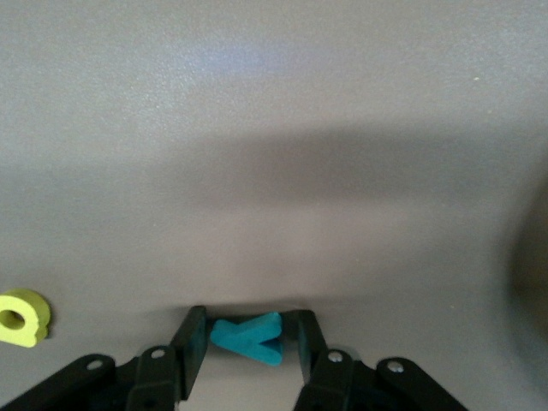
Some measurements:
Q1. What is the direct line distance between the surface at (399, 354) and the surface at (33, 116)? In cm, please. Format: JSON
A1. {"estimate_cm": 19.3}

Q2. What's the distance between the surface at (491, 193) and the surface at (154, 232)? In cm, please. Format: JSON
A2. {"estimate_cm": 14.5}

Q3. What is the distance between the camera and the surface at (175, 342)? In cm, please. Format: JSON
A3. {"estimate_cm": 12.6}

Q4. Is the surface at (33, 116) at less than 24 centimeters from the camera? Format: JSON
A4. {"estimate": true}

Q5. Estimate the distance from the camera to the surface at (399, 354). In cm, please. Format: JSON
A5. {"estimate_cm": 15.7}

Q6. How much distance separates the camera from the surface at (449, 229)? In cm, please. Format: JSON
A6. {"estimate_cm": 14.1}

Q7. Depth estimate for the surface at (154, 232), please. In cm, please. Format: JSON
A7. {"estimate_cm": 14.5}

Q8. Please determine how far apart the surface at (456, 226) and the surface at (175, 342) are. In cm, please. Format: JSON
A8. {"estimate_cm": 12.5}

